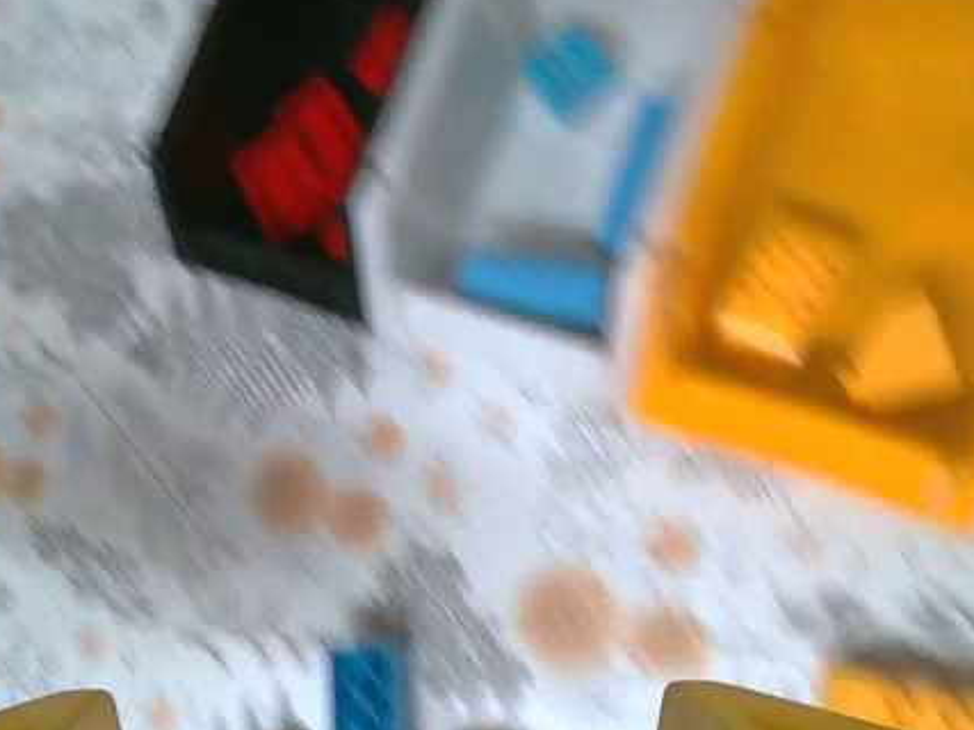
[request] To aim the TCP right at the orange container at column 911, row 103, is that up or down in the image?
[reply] Up
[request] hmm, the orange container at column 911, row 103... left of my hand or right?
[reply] Right
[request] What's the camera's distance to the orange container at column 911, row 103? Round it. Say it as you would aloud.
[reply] Thirty-five centimetres
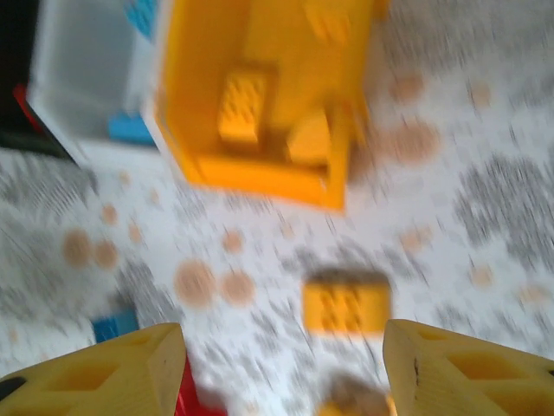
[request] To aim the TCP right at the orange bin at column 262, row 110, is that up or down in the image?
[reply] Up
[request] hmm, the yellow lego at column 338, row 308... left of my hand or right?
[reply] Right
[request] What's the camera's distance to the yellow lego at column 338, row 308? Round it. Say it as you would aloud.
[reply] Twenty-three centimetres
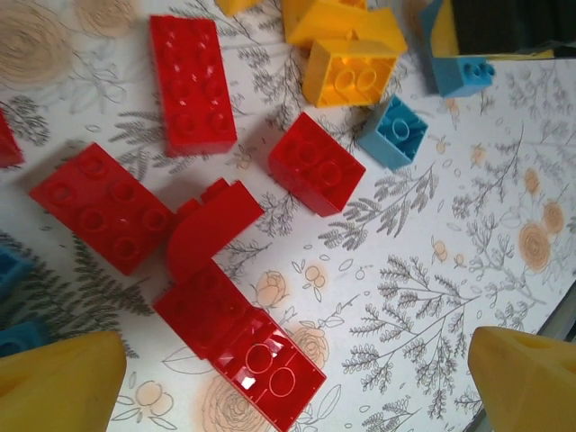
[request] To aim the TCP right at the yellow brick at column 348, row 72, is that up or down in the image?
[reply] Up
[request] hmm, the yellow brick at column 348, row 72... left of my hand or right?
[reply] Right
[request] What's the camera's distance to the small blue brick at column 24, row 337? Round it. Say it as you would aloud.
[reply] Twelve centimetres
